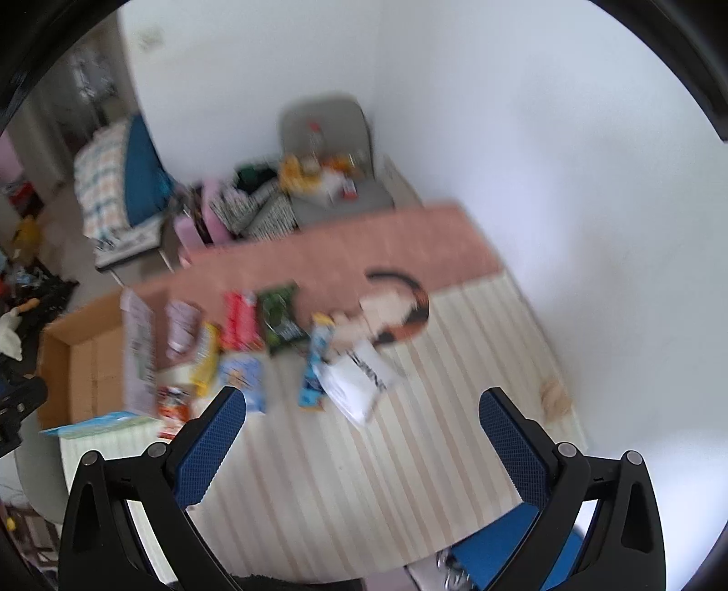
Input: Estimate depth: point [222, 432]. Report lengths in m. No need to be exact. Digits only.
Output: 0.09
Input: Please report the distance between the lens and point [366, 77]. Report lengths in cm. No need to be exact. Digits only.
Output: 90
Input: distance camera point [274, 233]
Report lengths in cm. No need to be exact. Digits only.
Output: 110
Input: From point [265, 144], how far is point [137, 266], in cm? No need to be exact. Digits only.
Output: 122
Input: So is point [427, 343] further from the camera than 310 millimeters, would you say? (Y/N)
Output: Y.
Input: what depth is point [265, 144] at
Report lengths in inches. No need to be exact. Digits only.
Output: 42
